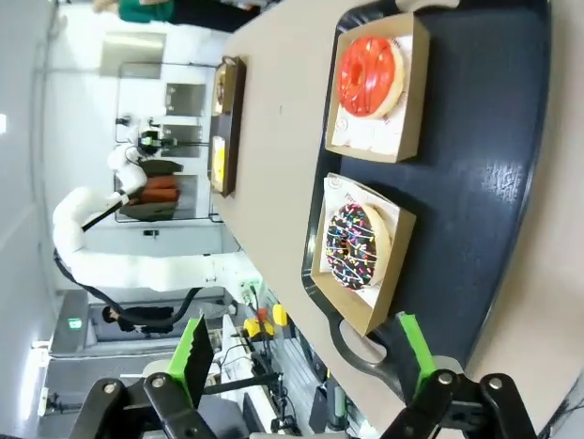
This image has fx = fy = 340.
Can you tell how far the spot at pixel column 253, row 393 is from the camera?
1.072 metres
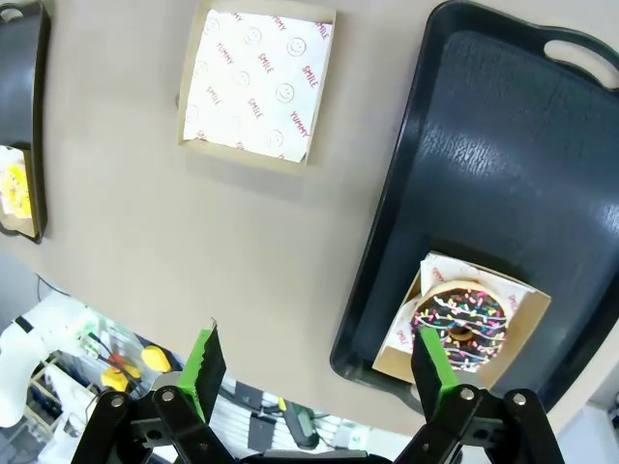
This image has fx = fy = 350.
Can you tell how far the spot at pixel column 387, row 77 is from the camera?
0.270 metres
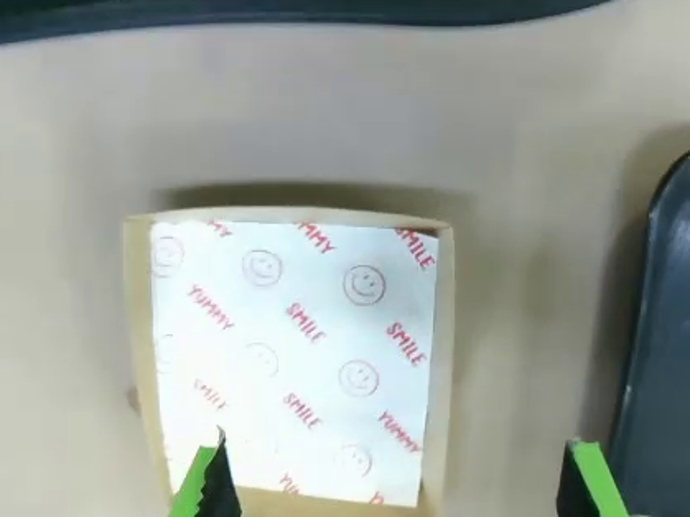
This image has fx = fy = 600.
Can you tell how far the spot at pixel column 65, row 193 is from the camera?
0.266 metres
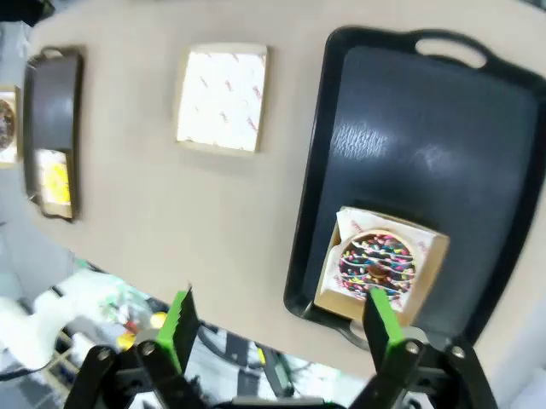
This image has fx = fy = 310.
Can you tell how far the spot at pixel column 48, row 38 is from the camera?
0.523 metres
